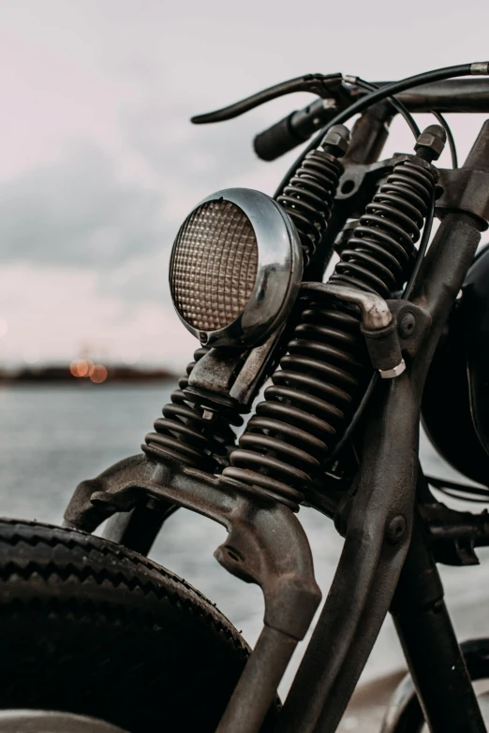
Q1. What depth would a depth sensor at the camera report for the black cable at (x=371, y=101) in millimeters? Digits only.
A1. 1244

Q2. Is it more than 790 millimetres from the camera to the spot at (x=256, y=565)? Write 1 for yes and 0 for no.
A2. 1

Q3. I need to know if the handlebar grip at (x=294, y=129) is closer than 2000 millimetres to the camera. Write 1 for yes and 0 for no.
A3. 1

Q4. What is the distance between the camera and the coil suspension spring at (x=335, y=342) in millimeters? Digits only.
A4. 1117

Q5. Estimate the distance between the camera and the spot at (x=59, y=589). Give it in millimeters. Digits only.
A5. 1011

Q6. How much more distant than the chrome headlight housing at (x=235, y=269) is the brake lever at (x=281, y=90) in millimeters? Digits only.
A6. 291

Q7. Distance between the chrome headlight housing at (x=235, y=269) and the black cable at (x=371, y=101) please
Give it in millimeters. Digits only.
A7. 282

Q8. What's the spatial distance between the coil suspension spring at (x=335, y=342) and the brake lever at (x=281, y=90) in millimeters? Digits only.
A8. 385

